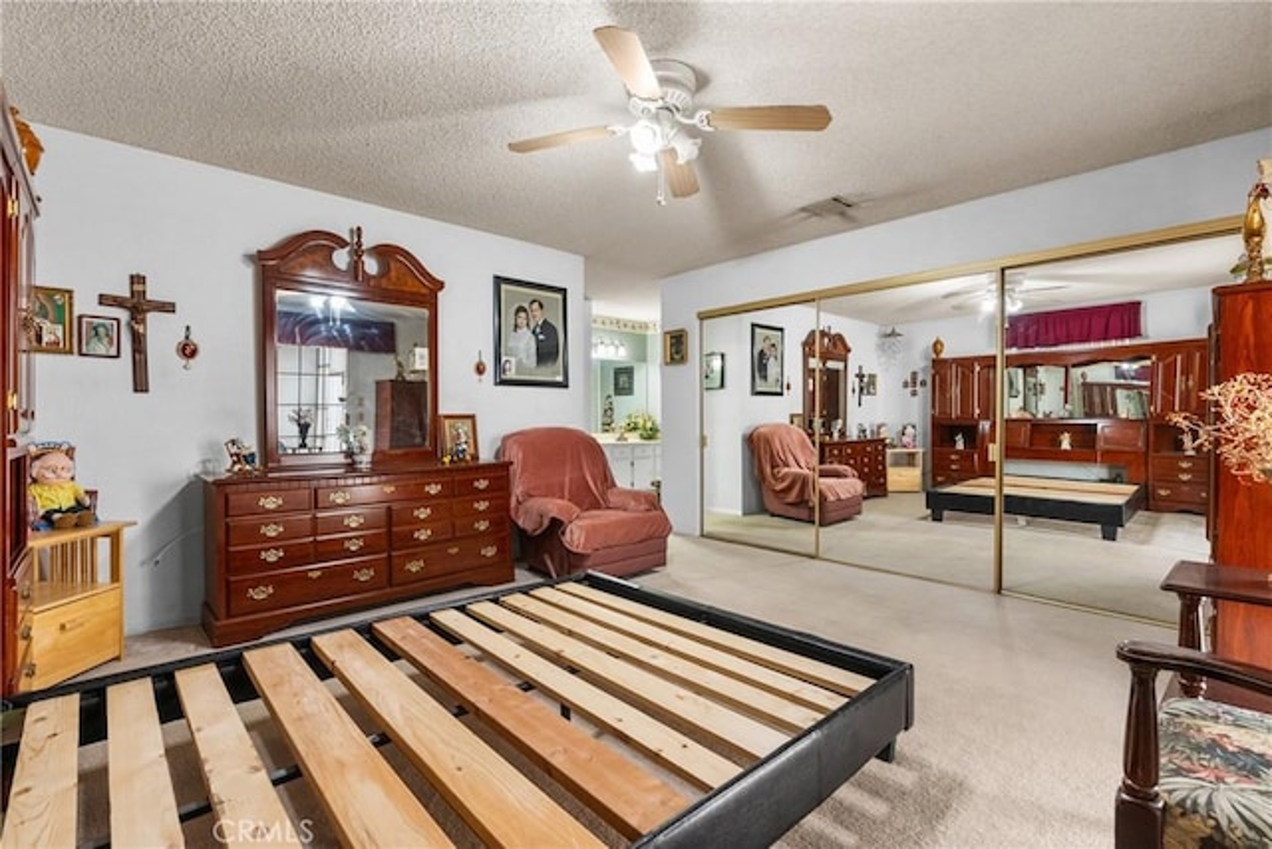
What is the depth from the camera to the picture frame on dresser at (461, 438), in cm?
414.8
